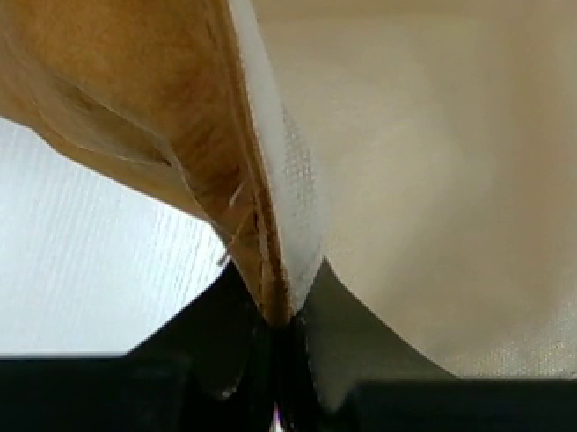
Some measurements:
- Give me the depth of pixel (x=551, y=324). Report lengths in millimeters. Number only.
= 183
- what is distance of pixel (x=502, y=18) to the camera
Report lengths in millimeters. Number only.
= 303
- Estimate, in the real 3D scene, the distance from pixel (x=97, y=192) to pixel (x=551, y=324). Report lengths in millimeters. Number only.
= 242
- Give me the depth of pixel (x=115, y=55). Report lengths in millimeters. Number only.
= 111
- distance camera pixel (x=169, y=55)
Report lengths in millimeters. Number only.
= 105
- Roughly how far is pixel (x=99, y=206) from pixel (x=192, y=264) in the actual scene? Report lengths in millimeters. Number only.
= 64
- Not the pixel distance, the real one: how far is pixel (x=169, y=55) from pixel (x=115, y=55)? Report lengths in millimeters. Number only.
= 12
